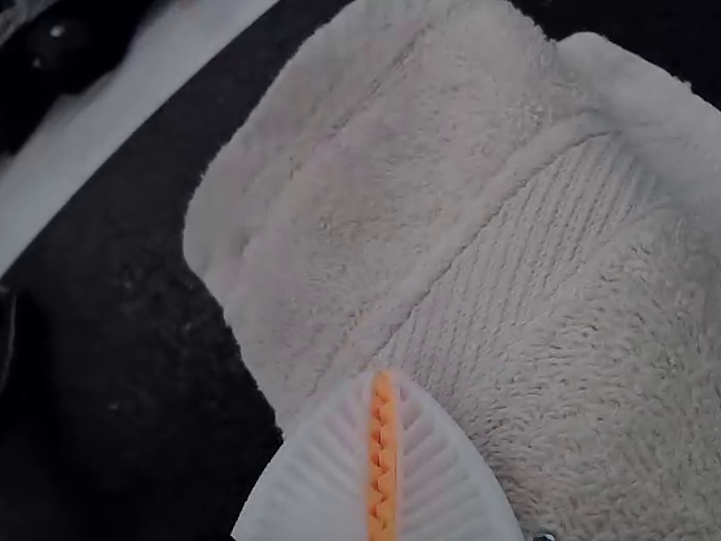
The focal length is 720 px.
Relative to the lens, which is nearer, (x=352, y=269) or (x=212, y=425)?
(x=352, y=269)

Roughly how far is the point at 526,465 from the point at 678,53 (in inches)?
4.42

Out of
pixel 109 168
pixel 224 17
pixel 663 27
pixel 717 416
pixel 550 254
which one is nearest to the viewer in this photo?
pixel 717 416

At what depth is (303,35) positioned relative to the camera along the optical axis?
29.5cm

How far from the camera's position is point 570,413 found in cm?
12.1

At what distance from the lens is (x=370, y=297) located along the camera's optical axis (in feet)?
0.492

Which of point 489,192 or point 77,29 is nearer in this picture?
point 489,192

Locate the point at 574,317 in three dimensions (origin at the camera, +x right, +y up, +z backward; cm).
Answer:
(3.9, -0.9, -12.6)

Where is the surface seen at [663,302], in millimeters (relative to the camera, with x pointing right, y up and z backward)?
(55, -6, -120)

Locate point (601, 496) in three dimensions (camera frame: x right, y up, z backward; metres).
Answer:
(0.042, -0.039, -0.113)

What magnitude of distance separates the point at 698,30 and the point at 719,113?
0.035m

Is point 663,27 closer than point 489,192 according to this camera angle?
No

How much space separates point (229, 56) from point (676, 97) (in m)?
0.240

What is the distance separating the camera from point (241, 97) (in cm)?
29.9

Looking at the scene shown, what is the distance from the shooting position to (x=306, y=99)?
0.525 ft

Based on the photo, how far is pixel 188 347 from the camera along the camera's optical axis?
0.747 feet

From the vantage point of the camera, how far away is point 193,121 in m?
0.318

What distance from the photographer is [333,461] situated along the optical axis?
11.4 cm

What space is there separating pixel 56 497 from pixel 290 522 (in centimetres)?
17.1

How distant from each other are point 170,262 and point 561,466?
18.4 cm

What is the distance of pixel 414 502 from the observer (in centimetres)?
10.8

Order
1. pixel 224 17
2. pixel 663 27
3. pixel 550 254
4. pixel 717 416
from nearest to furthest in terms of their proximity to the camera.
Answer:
pixel 717 416
pixel 550 254
pixel 663 27
pixel 224 17

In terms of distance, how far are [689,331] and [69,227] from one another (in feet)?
1.051
